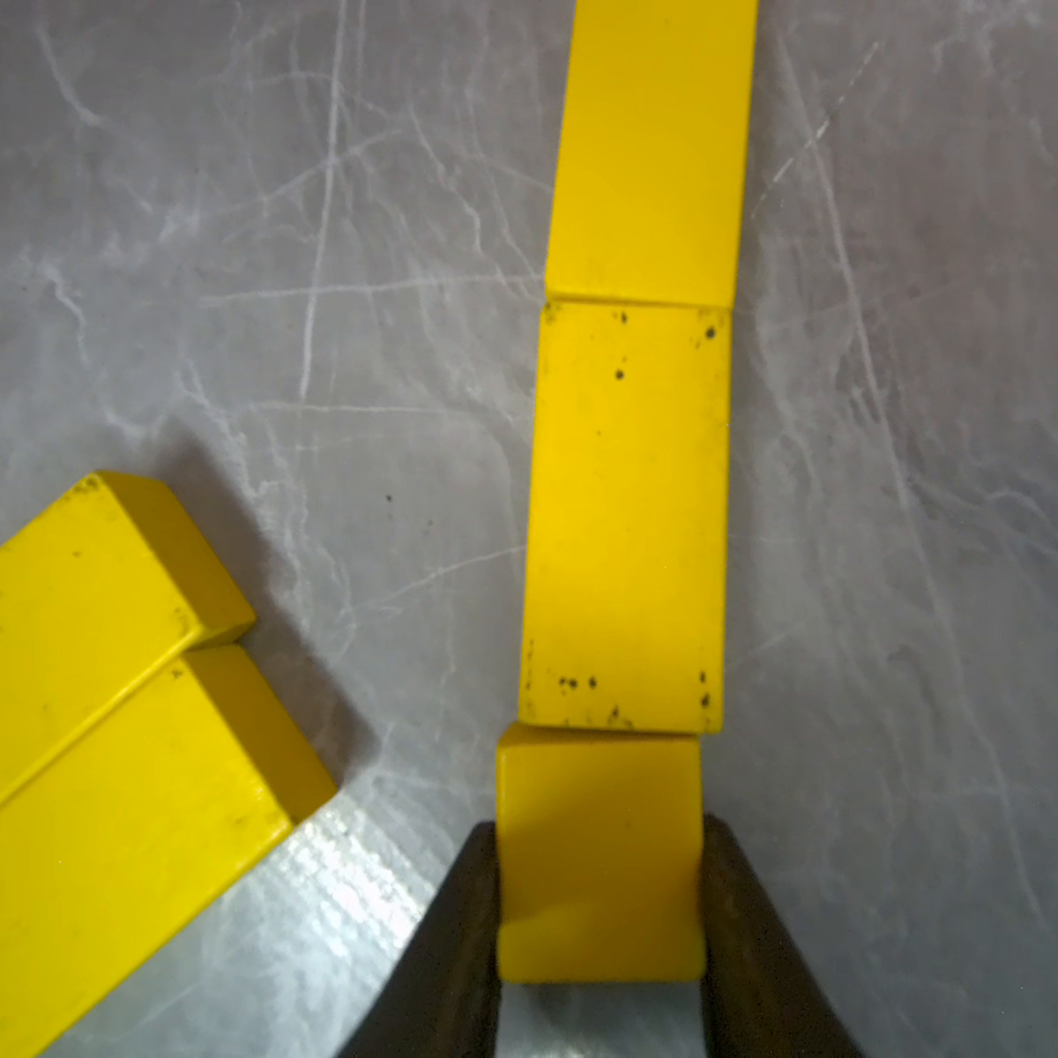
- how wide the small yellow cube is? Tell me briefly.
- Approximately 30 mm.
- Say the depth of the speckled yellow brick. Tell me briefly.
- The speckled yellow brick sits about 91 mm away.
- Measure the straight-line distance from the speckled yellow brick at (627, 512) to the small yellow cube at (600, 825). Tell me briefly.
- Estimated: 43 mm.
